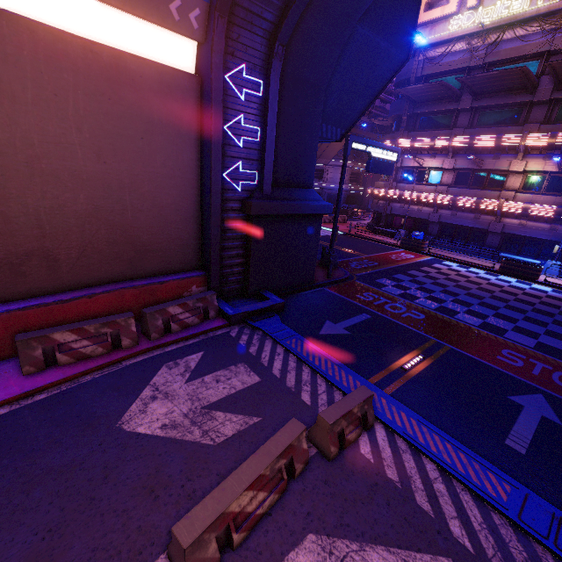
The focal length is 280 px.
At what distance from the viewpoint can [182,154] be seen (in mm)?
9102

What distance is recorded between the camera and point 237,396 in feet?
22.2

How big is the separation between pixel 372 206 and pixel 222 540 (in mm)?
32647

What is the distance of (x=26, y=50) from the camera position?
615 centimetres

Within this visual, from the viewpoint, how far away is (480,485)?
516 centimetres

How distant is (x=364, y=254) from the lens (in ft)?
72.3

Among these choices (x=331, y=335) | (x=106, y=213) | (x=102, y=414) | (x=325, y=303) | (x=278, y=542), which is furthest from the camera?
(x=325, y=303)

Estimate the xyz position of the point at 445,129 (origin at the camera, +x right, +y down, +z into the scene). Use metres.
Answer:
(14.86, -13.67, 25.36)

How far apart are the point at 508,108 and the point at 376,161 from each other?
14.6 metres

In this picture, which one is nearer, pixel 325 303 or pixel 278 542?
pixel 278 542

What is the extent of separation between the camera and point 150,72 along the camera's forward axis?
782cm

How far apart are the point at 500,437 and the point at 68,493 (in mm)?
8554

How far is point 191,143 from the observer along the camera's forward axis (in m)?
9.20

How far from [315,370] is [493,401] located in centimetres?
473

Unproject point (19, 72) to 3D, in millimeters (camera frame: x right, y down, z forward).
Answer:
(-5745, -4586, 6180)

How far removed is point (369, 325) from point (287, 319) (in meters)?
3.17

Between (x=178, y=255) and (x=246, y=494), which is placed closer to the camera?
(x=246, y=494)

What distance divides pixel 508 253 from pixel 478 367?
19.5m

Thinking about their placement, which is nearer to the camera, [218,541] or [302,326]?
[218,541]

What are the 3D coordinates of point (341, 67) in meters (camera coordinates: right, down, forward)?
(2.64, -9.38, 12.33)

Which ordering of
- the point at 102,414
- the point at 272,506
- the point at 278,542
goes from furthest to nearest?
the point at 102,414 → the point at 272,506 → the point at 278,542

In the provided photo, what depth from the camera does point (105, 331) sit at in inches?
297

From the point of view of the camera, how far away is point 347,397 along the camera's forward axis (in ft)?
19.5
